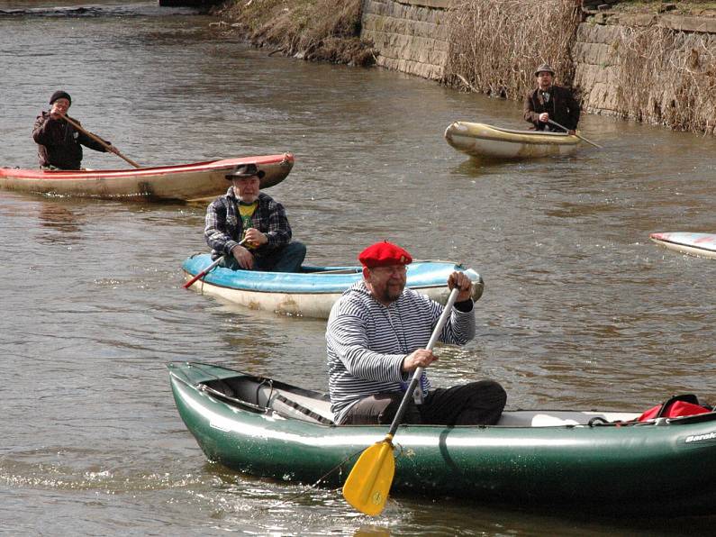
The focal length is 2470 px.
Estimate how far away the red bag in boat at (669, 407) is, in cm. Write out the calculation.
Opposite edges: (636, 419), (711, 409)
Physical size: about 35.5 cm
Apparent size = sqrt((711 - 636)^2 + (419 - 409)^2) = 76 px
Distance from the camera = focal length * physical size / apparent size = 2470 * 35.5 / 76 = 1153.8 cm
